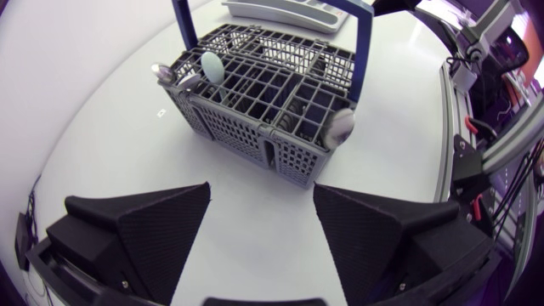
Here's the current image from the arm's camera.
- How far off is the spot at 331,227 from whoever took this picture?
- Somewhere near 8.4 cm.
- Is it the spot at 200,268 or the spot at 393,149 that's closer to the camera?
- It's the spot at 200,268.
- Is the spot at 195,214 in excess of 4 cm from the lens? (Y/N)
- Y
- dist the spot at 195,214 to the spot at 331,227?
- My estimate is 6.8 cm.
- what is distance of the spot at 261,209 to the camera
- About 24.0 cm.
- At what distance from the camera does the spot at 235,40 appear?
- I'd estimate 23.3 cm.
